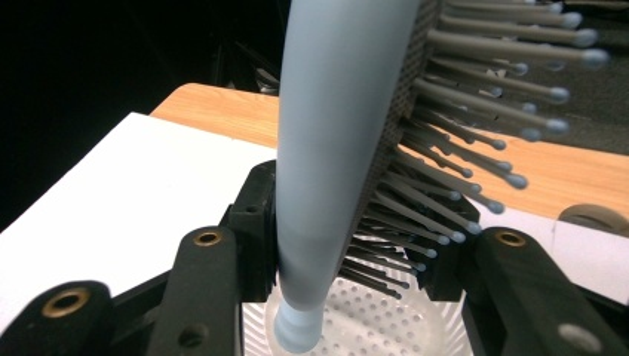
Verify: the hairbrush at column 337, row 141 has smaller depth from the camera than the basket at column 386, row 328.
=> yes
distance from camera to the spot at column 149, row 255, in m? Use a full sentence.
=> The estimated depth of the spot at column 149, row 255 from the camera is 0.301m.
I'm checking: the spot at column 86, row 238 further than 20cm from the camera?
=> yes
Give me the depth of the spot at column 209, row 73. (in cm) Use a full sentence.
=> The spot at column 209, row 73 sits 139.0cm from the camera.
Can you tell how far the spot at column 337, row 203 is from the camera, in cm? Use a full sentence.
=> Looking through the camera, the spot at column 337, row 203 is about 6.4cm away.
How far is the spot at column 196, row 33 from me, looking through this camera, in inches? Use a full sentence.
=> The camera is separated from the spot at column 196, row 33 by 50.2in.
